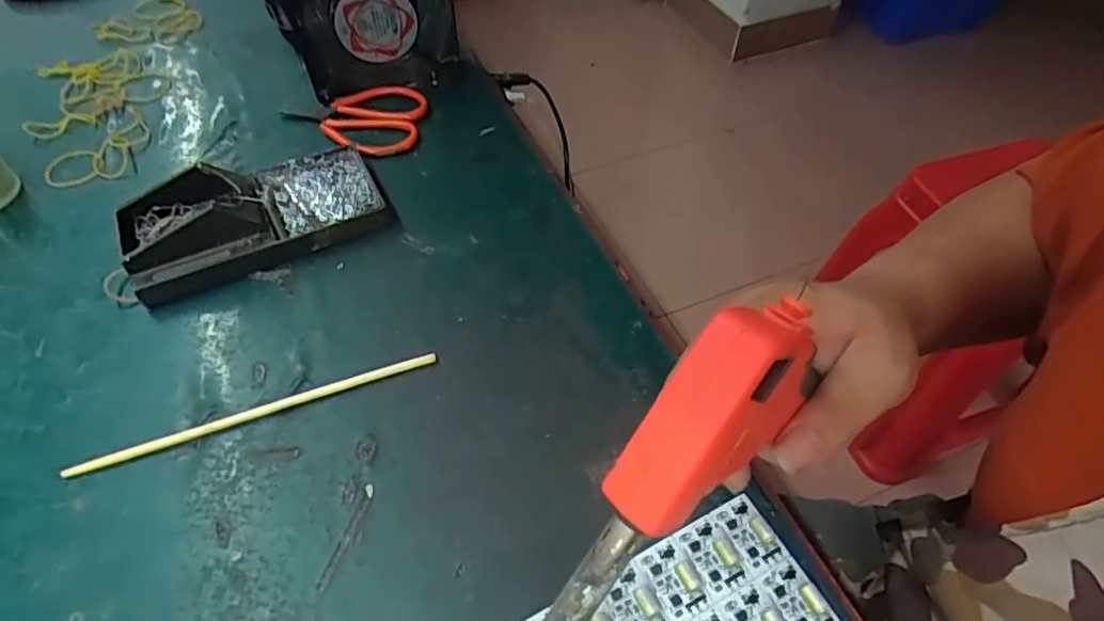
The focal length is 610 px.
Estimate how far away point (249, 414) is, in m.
0.333
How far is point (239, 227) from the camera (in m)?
0.382
